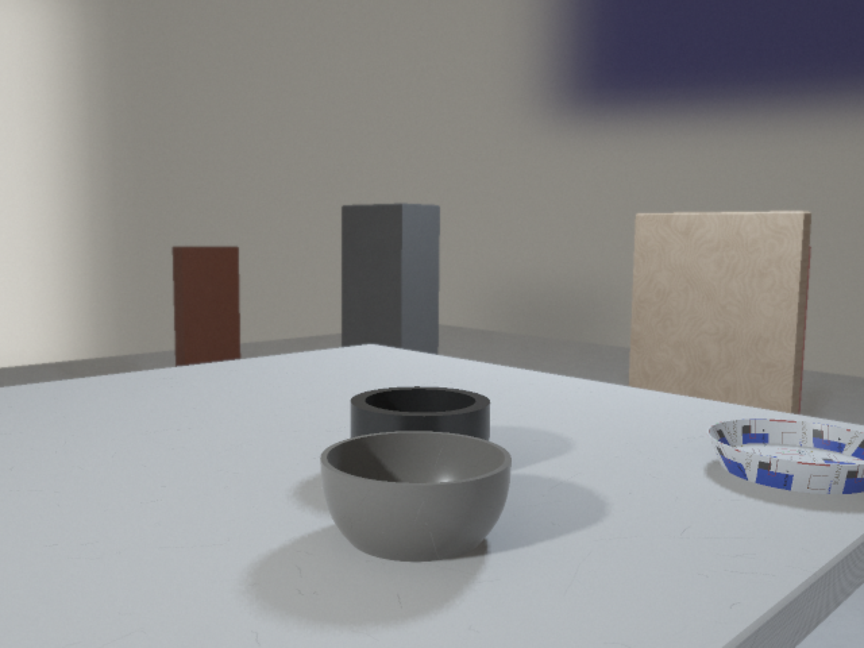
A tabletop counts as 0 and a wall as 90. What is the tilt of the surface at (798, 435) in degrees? 64
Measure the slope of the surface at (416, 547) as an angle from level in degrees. 60
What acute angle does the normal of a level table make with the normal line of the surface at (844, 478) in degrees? 64
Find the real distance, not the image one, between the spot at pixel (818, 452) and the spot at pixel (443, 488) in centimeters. 34.2
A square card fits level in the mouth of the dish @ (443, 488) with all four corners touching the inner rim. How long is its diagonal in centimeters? 9.5
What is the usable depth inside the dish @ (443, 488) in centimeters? 4.1
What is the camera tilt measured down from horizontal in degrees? 7
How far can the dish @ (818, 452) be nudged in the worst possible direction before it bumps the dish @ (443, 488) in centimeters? 18.0
